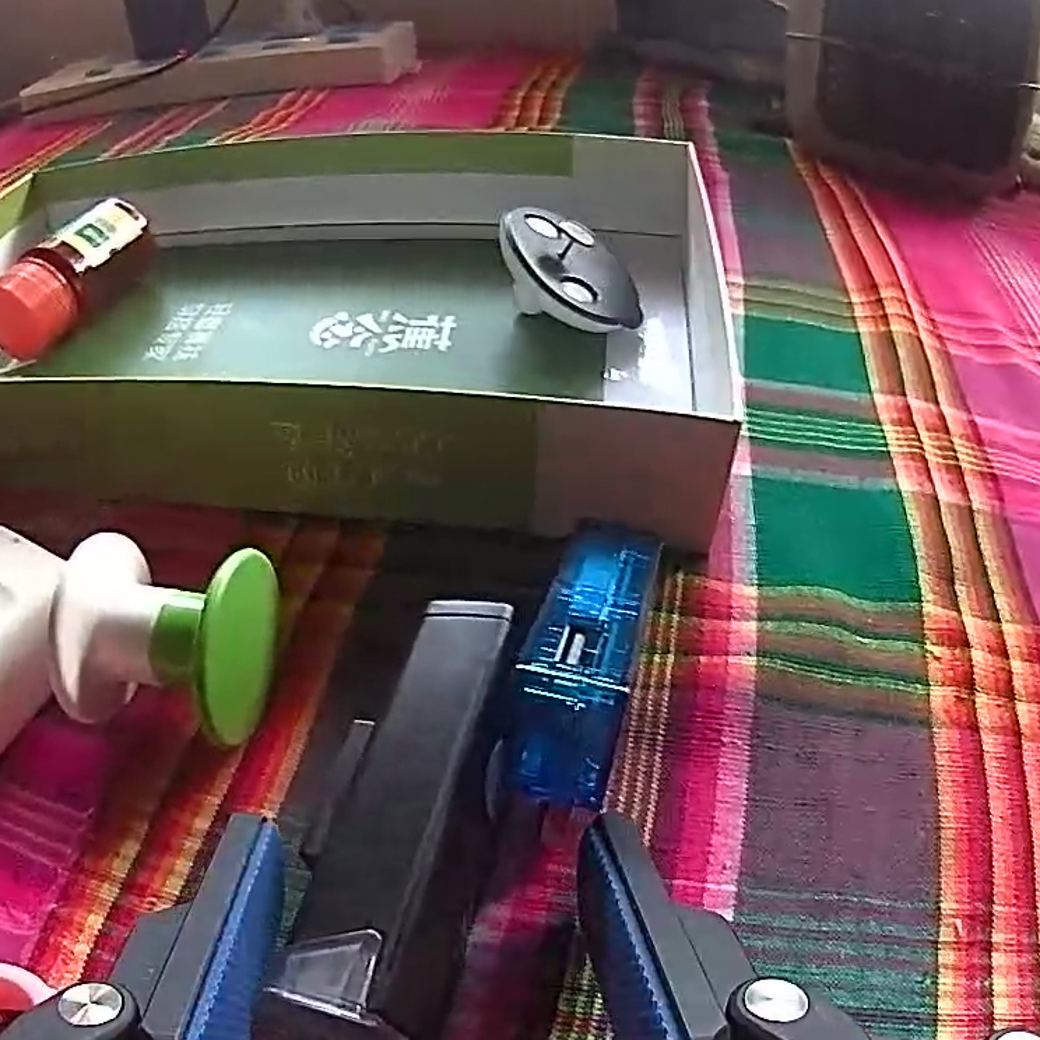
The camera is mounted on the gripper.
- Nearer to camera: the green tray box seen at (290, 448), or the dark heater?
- It's the green tray box.
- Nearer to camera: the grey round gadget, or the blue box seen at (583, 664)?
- It's the blue box.
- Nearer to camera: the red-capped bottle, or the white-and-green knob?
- It's the white-and-green knob.
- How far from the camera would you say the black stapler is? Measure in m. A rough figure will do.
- The depth is 0.11 metres.
